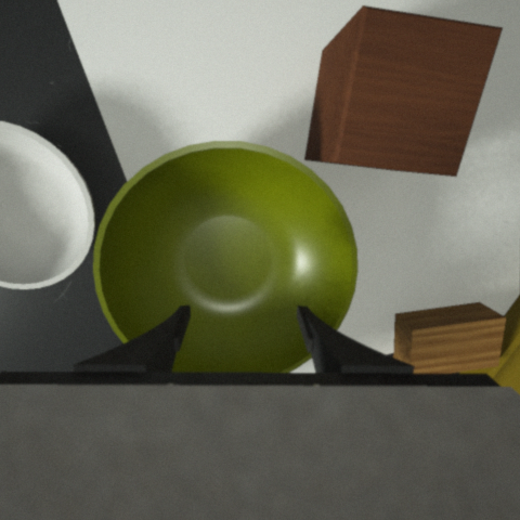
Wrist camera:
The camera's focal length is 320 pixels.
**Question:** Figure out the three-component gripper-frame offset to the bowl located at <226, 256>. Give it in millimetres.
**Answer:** left: 11, up: 2 and forward: 68

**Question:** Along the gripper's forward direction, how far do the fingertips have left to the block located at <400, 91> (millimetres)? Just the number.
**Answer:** 20

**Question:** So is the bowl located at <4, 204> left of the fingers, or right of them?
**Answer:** left

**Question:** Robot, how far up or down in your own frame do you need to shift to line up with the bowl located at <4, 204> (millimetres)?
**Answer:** up: 35

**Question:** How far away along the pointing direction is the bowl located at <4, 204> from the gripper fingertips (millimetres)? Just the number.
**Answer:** 63

